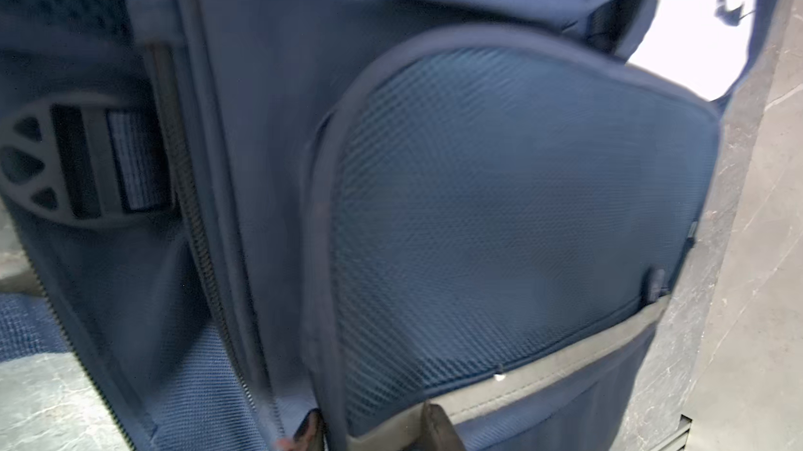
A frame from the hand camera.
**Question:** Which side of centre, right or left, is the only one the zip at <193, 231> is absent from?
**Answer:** right

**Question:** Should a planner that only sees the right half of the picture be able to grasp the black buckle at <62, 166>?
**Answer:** no

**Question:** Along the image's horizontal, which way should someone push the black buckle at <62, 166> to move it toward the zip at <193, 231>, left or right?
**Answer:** right

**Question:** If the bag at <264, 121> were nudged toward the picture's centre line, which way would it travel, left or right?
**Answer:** right

